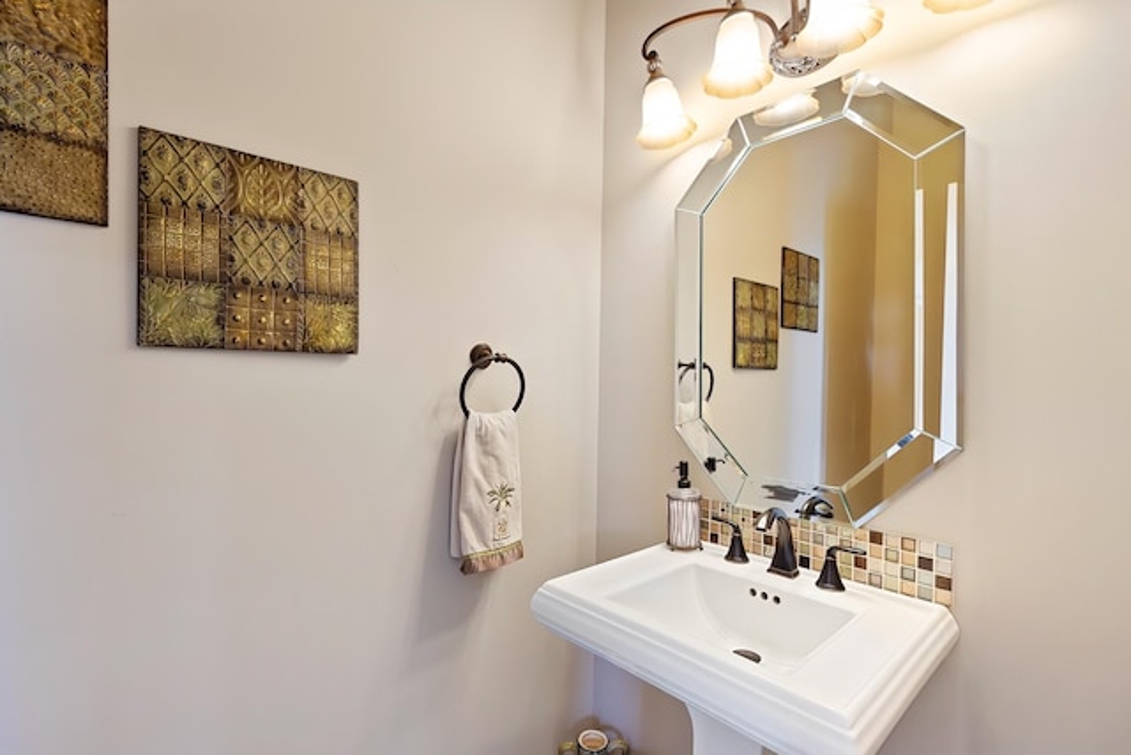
Estimate the camera's range to the hand towel at (486,494). Use a full sentence.
=> The range from the camera to the hand towel at (486,494) is 4.5 ft.
How far would I have to move to get from the hand towel at (486,494) to the spot at pixel (728,200) in a straight line? Use a full sentence.
=> In the real scene, the hand towel at (486,494) and the spot at pixel (728,200) are separated by 2.7 ft, point to point.
Please tell me the depth of the soap dispenser as seen from the camera. Use a full sentence.
=> The estimated depth of the soap dispenser from the camera is 4.7 ft.
How far is the soap dispenser at (684,513) from the towel ring at (485,363)? Use a full sentence.
=> Between the soap dispenser at (684,513) and the towel ring at (485,363), the distance is 1.8 ft.
Camera distance of the towel ring at (485,363)? Use a full sentence.
=> The towel ring at (485,363) has a depth from the camera of 4.6 ft.
Estimate the distance between the camera and the spot at pixel (974,439). Use a full sentence.
=> The photo places the spot at pixel (974,439) at a depth of 3.6 ft.
For this image, determine the depth of the spot at pixel (728,200). Use a full sentence.
=> The photo places the spot at pixel (728,200) at a depth of 4.6 ft.
Tell me the distance between the camera and the spot at pixel (48,276). Use a full sentence.
=> The z-distance from the camera to the spot at pixel (48,276) is 3.1 ft.
